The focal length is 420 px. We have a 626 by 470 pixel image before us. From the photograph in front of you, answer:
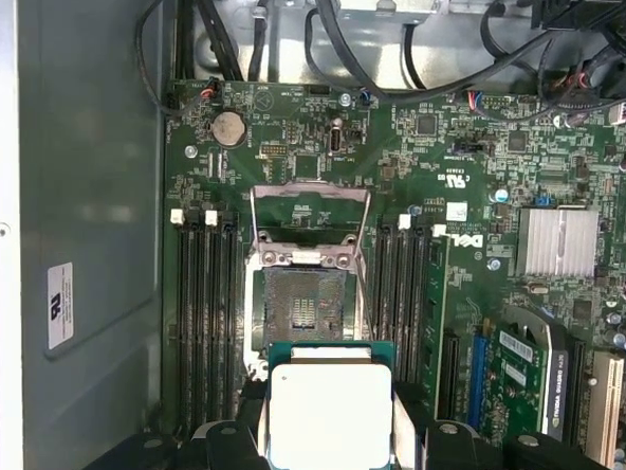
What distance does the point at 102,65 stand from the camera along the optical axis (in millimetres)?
181

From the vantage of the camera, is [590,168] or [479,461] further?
[590,168]

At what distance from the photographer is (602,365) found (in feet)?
0.893

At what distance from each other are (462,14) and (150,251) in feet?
0.826

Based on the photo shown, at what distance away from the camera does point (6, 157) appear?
0.372 feet

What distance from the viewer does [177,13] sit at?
27.0 centimetres

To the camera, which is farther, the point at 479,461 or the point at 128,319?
the point at 128,319

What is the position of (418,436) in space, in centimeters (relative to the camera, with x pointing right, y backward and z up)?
(2.8, -11.1, -5.4)

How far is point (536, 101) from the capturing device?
266 mm

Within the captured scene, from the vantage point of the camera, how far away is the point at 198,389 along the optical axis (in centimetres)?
27.1

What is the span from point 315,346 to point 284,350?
0.011 meters

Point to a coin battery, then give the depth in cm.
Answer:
[227,126], 25.6 cm

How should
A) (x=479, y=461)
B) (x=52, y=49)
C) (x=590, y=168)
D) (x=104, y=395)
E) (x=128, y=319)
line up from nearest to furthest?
1. (x=479, y=461)
2. (x=52, y=49)
3. (x=104, y=395)
4. (x=128, y=319)
5. (x=590, y=168)

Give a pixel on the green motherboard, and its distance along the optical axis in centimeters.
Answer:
[477,188], 26.9 centimeters

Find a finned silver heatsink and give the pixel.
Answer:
(560, 241)

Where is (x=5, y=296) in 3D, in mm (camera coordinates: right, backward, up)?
(-87, -116, -18)

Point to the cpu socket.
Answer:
[307,310]

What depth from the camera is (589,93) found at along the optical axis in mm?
263

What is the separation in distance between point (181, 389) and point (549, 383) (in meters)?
0.215

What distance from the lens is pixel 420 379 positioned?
0.271 m

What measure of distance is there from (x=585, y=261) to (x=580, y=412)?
4.11 inches
